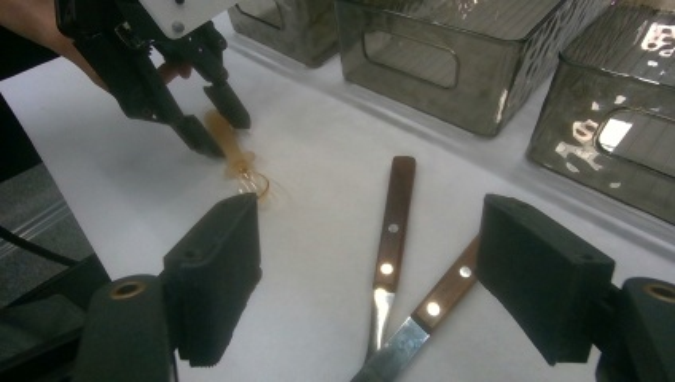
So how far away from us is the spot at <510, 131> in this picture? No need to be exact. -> 26 cm
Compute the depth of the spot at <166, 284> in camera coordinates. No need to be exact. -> 7 cm
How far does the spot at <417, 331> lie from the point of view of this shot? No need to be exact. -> 17 cm
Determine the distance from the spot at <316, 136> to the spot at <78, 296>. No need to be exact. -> 29 cm
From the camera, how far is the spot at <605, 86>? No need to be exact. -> 17 cm
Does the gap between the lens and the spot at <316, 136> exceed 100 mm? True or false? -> true
